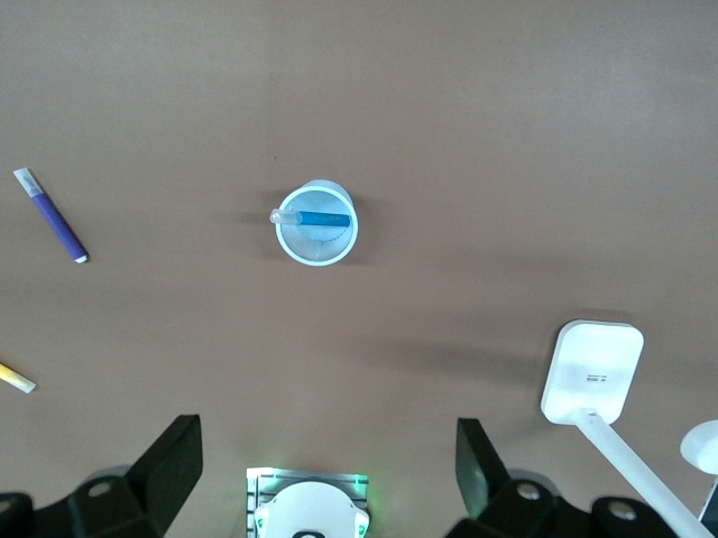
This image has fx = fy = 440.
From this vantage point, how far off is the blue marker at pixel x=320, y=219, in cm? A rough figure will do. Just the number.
54
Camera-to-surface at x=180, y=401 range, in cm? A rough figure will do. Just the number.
65
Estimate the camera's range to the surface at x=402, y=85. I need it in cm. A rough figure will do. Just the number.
52
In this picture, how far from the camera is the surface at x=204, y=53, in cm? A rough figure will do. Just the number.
51
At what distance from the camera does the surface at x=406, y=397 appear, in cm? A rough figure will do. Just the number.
66
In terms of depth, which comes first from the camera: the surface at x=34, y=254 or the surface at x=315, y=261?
surface at x=315, y=261
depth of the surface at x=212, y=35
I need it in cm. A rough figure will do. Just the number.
50
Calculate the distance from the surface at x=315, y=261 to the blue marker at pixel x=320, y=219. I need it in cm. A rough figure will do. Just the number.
7
